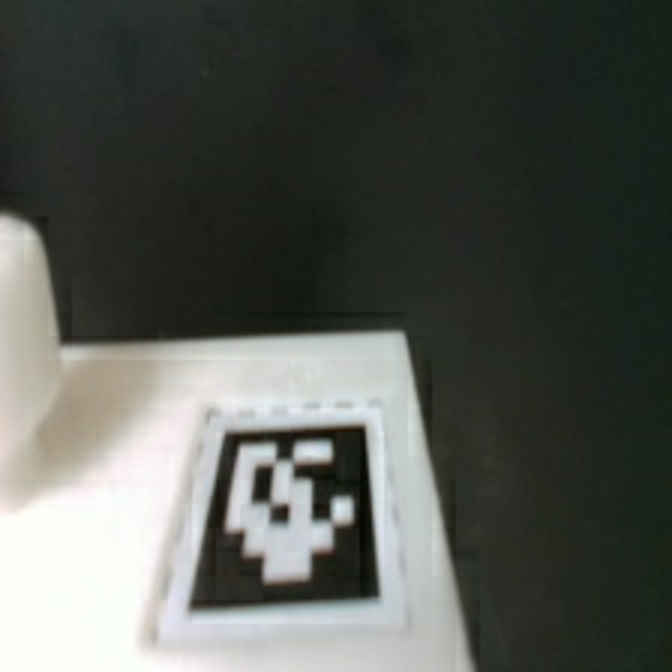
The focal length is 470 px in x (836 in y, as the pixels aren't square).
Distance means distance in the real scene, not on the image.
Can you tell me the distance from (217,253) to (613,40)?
0.11 m

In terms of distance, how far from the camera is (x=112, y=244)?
12.9cm

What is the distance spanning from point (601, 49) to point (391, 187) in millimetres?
57

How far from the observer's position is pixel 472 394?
5.63 inches

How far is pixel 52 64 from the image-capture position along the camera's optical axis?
4.64 inches

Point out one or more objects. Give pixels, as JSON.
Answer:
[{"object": "tag", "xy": [286, 514]}]

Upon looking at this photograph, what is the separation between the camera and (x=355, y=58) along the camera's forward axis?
0.396 ft

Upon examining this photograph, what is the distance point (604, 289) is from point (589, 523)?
0.05 metres

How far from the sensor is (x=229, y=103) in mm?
122

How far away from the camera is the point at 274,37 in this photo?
0.12m

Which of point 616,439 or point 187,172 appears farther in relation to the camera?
point 616,439

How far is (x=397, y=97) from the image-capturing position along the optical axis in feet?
0.40

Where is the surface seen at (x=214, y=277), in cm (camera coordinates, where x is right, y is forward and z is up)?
(-3.5, 13.2, 0.8)

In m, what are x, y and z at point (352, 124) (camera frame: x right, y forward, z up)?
(0.003, 0.124, 0.030)

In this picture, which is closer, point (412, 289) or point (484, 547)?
point (412, 289)

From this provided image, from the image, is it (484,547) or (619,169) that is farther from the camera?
(484,547)

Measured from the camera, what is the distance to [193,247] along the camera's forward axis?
13.0 centimetres

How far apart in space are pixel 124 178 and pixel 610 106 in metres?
0.13
